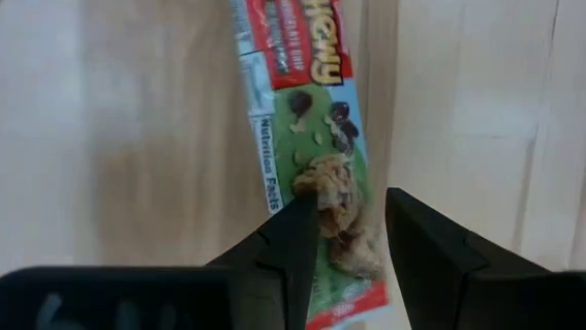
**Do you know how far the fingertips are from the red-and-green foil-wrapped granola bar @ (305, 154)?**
Approx. 2.4 centimetres.

